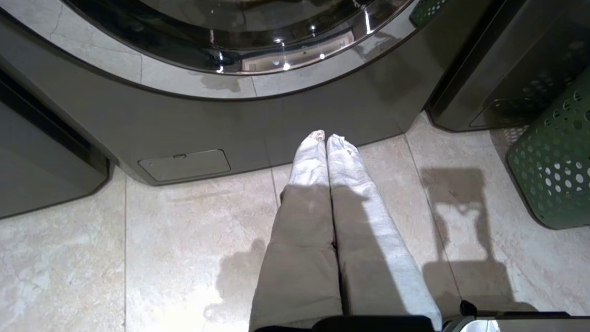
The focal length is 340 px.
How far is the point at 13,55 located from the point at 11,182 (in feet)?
1.158

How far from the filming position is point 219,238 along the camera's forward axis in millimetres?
735

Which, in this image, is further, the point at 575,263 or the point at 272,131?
the point at 575,263

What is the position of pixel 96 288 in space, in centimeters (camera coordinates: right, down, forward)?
(-40.2, 24.8, 69.5)

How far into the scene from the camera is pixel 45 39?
1.180 feet

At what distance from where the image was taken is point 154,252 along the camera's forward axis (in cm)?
72.2

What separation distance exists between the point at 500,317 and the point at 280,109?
0.433 m

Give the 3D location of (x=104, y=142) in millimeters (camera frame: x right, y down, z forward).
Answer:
(-311, -38, 564)

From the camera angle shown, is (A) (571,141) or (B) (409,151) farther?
(B) (409,151)

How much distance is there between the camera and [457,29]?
0.511 meters

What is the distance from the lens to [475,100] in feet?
2.324

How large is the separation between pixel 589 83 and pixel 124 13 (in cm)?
65.5

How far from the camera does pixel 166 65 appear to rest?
0.418m

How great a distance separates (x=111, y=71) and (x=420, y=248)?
64.7 cm

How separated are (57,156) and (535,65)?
873 millimetres

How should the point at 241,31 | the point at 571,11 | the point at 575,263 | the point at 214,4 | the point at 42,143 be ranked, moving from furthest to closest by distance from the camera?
1. the point at 575,263
2. the point at 42,143
3. the point at 571,11
4. the point at 241,31
5. the point at 214,4

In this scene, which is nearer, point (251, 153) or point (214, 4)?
point (214, 4)

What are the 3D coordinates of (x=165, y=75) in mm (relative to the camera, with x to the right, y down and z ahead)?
(-161, -113, 433)

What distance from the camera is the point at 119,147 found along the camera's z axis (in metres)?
0.587

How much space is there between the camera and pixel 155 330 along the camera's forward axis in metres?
0.666

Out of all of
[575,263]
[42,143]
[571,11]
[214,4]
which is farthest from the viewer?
[575,263]

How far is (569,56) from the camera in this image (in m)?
0.599

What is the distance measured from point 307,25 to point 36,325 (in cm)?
75.0
